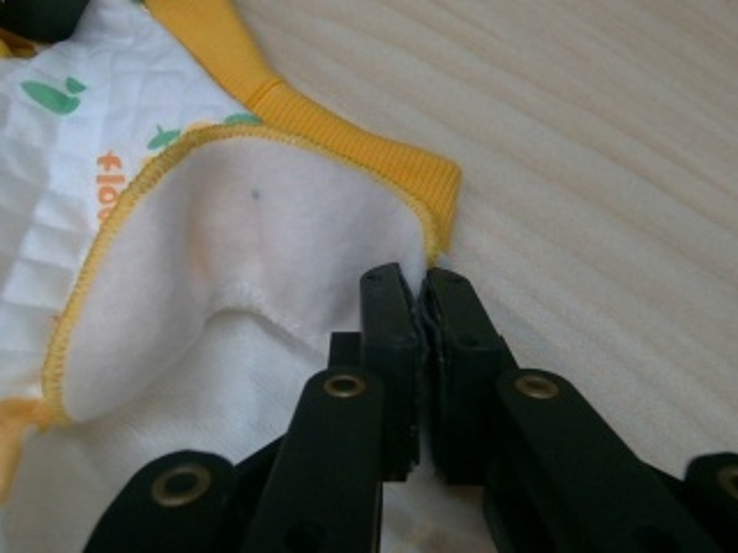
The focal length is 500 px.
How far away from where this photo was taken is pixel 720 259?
0.121 meters

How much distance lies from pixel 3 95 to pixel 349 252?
7.8 centimetres

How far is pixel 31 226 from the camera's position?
96mm

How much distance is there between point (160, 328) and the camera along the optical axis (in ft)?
0.304

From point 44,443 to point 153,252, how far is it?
0.178ft

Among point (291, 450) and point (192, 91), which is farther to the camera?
point (192, 91)

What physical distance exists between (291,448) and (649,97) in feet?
0.443

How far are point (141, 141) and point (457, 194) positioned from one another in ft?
0.243

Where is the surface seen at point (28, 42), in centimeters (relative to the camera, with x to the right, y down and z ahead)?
(-8.4, -5.8, 12.2)

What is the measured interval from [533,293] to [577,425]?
6.2 cm

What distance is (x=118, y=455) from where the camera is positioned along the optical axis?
0.355 ft

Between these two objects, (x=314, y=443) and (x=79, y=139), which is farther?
(x=79, y=139)

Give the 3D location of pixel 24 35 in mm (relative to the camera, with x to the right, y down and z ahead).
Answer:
(-84, -59, 121)

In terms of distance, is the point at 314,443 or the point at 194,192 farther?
the point at 194,192

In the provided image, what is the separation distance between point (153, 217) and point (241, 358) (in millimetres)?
31

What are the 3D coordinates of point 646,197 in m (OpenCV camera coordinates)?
(0.071, -0.020, 0.127)

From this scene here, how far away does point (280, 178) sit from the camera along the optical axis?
98 millimetres

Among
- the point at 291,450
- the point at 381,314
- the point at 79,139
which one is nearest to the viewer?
the point at 291,450

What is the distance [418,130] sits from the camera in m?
0.136

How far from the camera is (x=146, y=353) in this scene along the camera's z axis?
0.092 m

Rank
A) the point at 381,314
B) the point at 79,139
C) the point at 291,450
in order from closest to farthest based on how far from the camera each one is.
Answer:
1. the point at 291,450
2. the point at 381,314
3. the point at 79,139

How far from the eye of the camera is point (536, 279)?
4.78 inches

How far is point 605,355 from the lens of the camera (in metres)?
0.115
